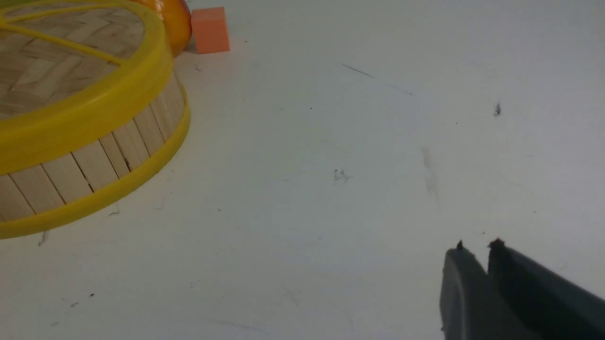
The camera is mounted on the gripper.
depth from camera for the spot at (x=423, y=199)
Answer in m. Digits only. 0.296
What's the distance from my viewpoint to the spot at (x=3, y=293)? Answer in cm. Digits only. 26.1
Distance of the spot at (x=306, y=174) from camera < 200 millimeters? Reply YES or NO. NO
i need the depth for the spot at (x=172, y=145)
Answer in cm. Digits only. 34.2
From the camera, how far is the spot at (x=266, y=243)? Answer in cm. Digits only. 27.7
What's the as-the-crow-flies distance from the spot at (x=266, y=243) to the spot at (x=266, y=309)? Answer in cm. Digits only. 4.7
